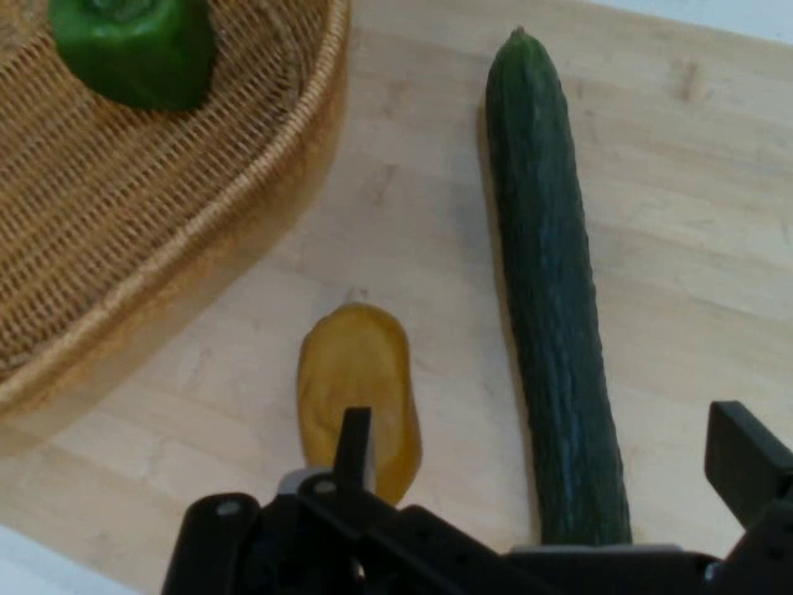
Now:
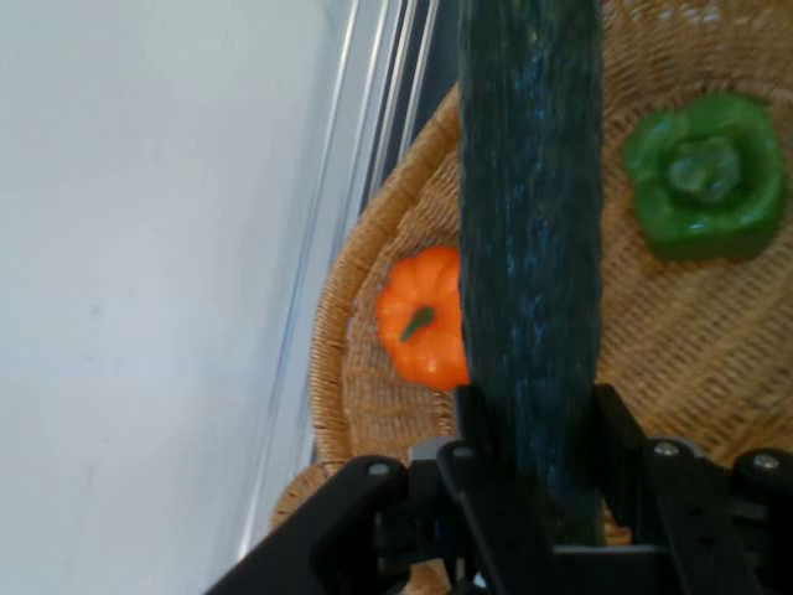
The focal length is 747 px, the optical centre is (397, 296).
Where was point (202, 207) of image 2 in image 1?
out of view
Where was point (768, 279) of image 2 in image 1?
[195, 137]
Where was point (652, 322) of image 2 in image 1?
[91, 169]
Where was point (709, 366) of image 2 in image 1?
[130, 210]
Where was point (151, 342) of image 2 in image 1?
out of view
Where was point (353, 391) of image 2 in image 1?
out of view
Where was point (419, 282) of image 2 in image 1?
out of view
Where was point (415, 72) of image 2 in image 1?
out of view
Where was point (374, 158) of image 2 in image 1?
out of view
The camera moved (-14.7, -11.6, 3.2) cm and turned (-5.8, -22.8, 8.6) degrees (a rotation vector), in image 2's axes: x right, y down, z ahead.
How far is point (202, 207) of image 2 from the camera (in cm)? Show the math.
Same point in image 1: out of view, so can't triangulate
Depth by eye ≈ 55.0 cm
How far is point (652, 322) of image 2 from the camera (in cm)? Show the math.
Same point in image 1: (91, 169)
Lens distortion: small
Corrected for the turn = (91, 169) rotated by (5.8, 22.8, -8.6) degrees = (381, 126)
Parallax in x = 381 - 652 = -271 px
Pixels from centre = 381 - 397 = -16 px
Depth = (focal length · move right - pixels from centre · move ahead) / parallax = (747 · (-14.7) - (-16) · 3.2) / (-271) = (-10980.9 - (-51.2)) / (-271) = -10929.7 / (-271) = 40.3 cm
